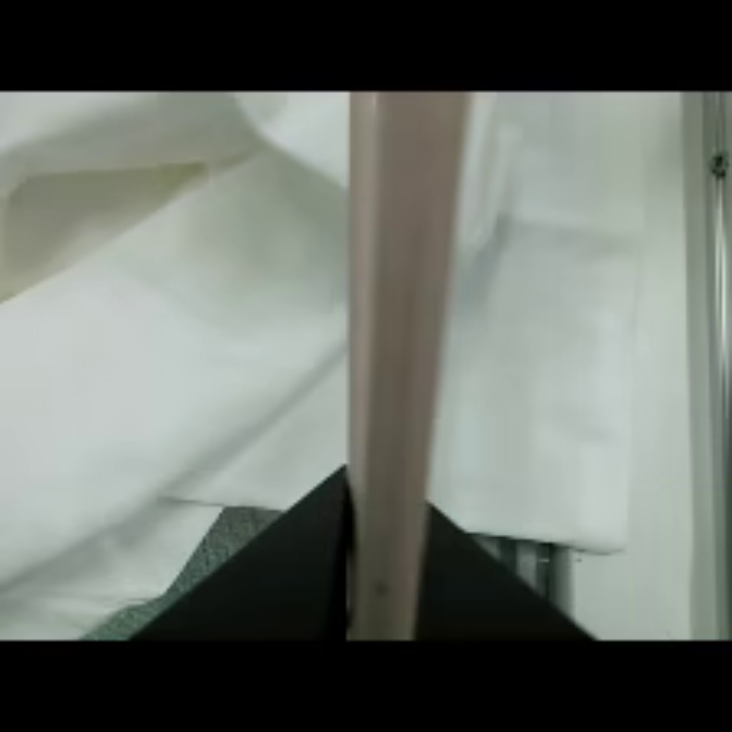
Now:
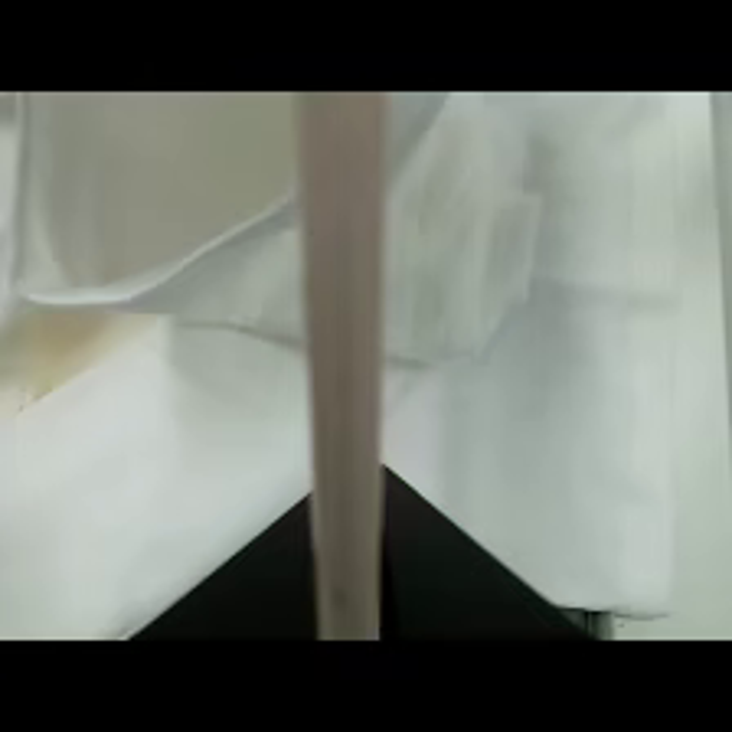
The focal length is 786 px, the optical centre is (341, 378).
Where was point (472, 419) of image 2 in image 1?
[438, 351]
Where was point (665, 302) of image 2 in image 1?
[630, 245]
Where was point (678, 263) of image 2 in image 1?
[644, 208]
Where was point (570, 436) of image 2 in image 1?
[534, 372]
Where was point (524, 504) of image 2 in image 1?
[487, 438]
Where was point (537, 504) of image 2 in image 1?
[500, 438]
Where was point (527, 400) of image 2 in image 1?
[493, 335]
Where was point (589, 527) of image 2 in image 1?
[550, 463]
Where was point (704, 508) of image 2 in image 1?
[662, 449]
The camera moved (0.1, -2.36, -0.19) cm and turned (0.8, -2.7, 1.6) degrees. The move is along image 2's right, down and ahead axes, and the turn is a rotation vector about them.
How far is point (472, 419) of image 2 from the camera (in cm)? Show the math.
In image 1: (438, 351)
Lens distortion: small
With the camera's turn undone = (438, 351) rotated by (-0.8, 2.7, -1.6) degrees = (475, 359)
Disparity in y = 359 - 419 = -60 px
Pixels from centre = 359 - 378 = -19 px
Depth = (focal length × move down - pixels from centre × move ahead) / disparity = (786 × (-2.36) - (-19) × (-0.19)) / (-60) = (-1854.96 - 3.61) / (-60) = -1858.57 / (-60) = 31.0 cm
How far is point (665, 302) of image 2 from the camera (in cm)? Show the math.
In image 1: (630, 245)
Lens distortion: small
With the camera's turn undone = (630, 245) rotated by (-0.8, 2.7, -1.6) degrees = (668, 245)
Disparity in y = 245 - 302 = -57 px
Pixels from centre = 245 - 378 = -133 px
Depth = (focal length × move down - pixels from centre × move ahead) / disparity = (786 × (-2.36) - (-133) × (-0.19)) / (-57) = (-1854.96 - 25.27) / (-57) = -1880.23 / (-57) = 33.0 cm
